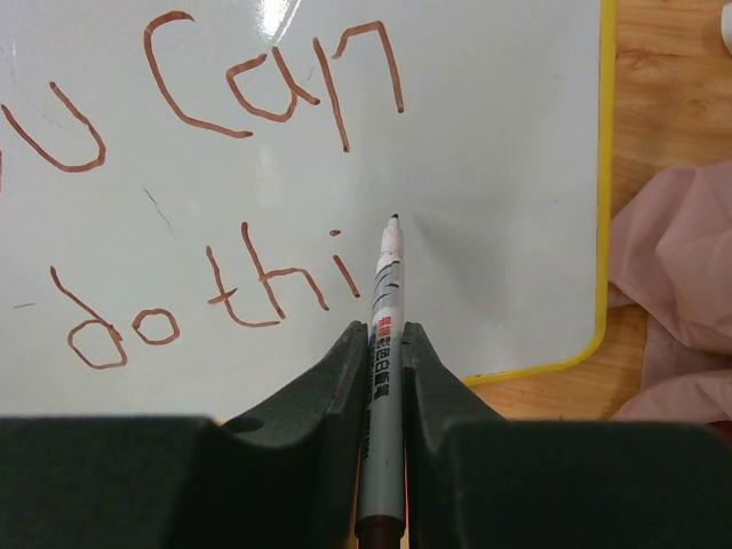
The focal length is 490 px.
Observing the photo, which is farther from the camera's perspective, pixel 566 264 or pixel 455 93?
pixel 566 264

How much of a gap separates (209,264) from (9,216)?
0.084m

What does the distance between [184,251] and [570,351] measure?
0.641 ft

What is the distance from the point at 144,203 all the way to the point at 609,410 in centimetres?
26.3

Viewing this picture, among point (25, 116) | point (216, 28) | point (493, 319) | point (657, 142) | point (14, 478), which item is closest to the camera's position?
point (14, 478)

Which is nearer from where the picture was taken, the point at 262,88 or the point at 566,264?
the point at 262,88

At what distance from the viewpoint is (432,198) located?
206mm

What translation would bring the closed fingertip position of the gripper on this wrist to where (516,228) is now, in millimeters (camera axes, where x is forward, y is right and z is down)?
(62, 59, -39)

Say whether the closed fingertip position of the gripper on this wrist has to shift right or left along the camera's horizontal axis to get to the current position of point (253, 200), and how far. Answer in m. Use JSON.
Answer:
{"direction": "left", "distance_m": 0.054}

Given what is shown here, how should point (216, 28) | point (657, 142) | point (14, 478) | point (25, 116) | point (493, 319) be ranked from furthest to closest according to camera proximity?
point (657, 142)
point (493, 319)
point (25, 116)
point (216, 28)
point (14, 478)

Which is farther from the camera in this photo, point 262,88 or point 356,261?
point 356,261

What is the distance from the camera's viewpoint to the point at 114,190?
0.698 ft

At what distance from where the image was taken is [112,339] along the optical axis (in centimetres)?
25.9

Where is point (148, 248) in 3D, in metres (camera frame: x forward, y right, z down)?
(0.228, -0.097, -0.012)

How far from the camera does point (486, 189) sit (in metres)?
0.202

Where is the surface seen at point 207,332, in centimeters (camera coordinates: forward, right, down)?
(25.5, -7.9, 2.9)

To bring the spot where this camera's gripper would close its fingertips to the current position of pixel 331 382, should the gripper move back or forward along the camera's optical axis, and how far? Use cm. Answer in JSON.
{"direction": "back", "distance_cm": 5.1}

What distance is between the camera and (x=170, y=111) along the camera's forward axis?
0.193 m

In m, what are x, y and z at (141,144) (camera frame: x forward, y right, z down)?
(0.201, -0.088, -0.051)

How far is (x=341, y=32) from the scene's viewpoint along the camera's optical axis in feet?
0.568

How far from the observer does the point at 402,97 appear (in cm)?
18.4

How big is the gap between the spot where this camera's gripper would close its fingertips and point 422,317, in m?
0.096

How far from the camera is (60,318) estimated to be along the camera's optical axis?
9.94 inches

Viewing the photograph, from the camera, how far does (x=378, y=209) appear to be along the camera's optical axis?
0.211 m

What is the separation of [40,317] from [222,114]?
14.5 centimetres

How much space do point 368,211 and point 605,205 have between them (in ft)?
0.332

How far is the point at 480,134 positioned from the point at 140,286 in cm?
17.0
